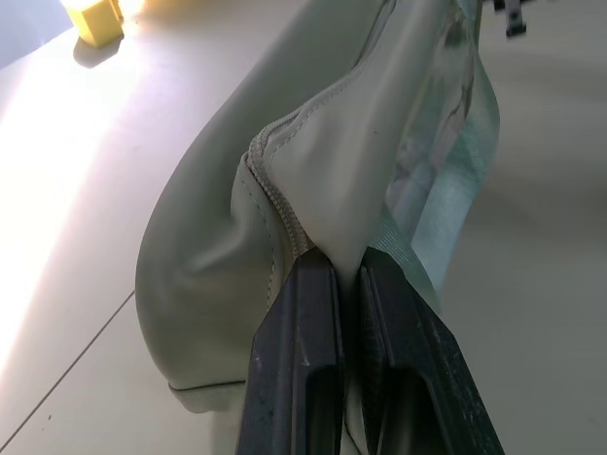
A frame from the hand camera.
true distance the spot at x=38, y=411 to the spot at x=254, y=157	0.21 metres.
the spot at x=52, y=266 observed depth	0.27 metres.
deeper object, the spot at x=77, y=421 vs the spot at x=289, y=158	The spot at x=77, y=421.
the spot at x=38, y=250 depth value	0.28 metres.
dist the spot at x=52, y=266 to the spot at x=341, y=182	0.27 metres.
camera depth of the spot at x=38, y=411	0.21 metres.
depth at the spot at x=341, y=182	0.09 metres.
